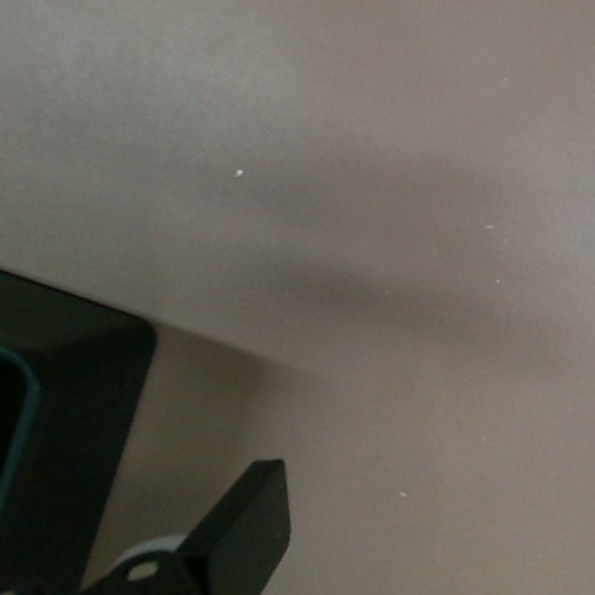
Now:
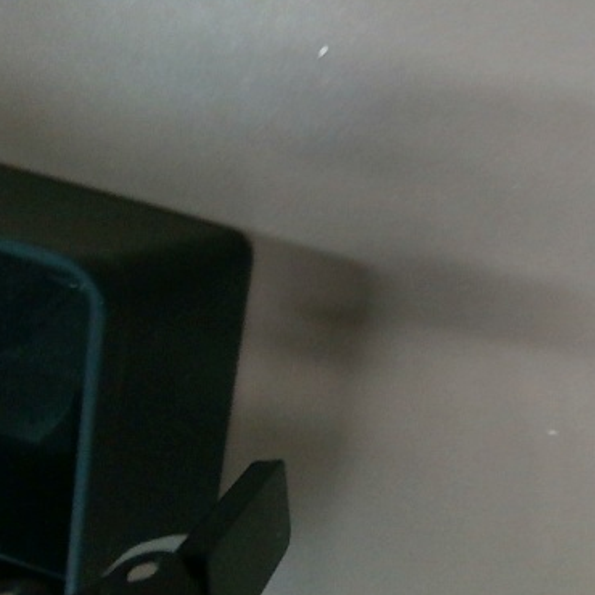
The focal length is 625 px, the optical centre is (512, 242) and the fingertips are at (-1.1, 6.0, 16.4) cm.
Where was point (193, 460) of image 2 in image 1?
[74, 526]
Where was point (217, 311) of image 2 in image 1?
[120, 390]
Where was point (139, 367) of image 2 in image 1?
[51, 439]
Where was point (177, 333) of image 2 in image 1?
[85, 410]
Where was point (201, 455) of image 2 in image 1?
[82, 522]
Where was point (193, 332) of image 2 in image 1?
[98, 409]
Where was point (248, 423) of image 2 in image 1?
[128, 493]
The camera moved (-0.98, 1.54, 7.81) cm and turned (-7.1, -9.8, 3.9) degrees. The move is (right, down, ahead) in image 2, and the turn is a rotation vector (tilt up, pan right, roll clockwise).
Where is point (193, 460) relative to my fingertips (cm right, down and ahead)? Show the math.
Same point in image 1: (74, 526)
Lens distortion: small
With the camera's turn undone = (74, 526) rotated by (7.1, 9.8, -3.9) degrees = (247, 438)
Disparity in x = 247 - 193 = 54 px
Pixels from centre = 247 - 512 = -265 px
Depth = (focal length · move right - pixels from centre · move ahead) / disparity = (625 · (-0.98) - (-265) · 7.81) / 54 = (-612.5 - (-2069.65)) / 54 = 1457.15 / 54 = 27.0 cm
Right of the camera ≈ -13.9 cm
Down from the camera ≈ 9.6 cm
Offset = (right, down, depth) - fingertips = (-13.9, 9.6, 27.0) - (-1.1, 6.0, 16.4) = (-12.8, 3.6, 10.6) cm
Between the fingers? no
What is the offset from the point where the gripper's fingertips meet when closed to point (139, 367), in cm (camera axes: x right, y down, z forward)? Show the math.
Same point in image 1: (51, 439)
Lens distortion: small
With the camera's turn undone = (51, 439) rotated by (7.1, 9.8, -3.9) degrees = (219, 365)
Disparity in x = 219 - 139 = 80 px
Pixels from centre = 219 - 512 = -293 px
Depth = (focal length · move right - pixels from centre · move ahead) / disparity = (625 · (-0.98) - (-293) · 7.81) / 80 = (-612.5 - (-2288.33)) / 80 = 1675.83 / 80 = 20.9 cm
Right of the camera ≈ -12.6 cm
Down from the camera ≈ 4.3 cm
Offset = (right, down, depth) - fingertips = (-12.6, 4.3, 20.9) - (-1.1, 6.0, 16.4) = (-11.5, -1.7, 4.5) cm
Between the fingers? no
